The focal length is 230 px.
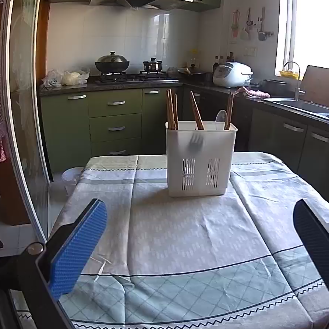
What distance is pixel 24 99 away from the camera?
1.123 meters

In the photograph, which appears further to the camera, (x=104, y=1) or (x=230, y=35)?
(x=230, y=35)

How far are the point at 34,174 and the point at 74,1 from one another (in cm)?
165.5

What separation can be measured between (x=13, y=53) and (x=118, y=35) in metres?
1.483

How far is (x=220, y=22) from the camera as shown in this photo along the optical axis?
6.583ft

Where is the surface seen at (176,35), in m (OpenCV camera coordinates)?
(0.091, -1.442, 2.249)

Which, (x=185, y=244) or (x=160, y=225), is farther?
(x=160, y=225)

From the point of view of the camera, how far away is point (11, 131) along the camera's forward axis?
0.774 m

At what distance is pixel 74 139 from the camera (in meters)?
1.786

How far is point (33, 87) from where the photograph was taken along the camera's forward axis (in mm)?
1364

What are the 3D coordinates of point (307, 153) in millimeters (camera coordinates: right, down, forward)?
(702, -39, 961)

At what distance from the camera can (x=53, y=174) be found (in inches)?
72.39

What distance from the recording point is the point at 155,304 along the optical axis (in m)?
0.266

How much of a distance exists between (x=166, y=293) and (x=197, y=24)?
8.944 feet

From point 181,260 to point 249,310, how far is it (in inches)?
5.30

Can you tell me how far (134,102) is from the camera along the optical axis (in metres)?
1.861

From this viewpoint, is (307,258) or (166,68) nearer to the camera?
(307,258)

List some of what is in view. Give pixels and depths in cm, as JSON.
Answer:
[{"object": "white slotted utensil holder", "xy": [200, 157], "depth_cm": 45.7}, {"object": "pale spoon", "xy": [221, 117], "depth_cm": 47.7}]
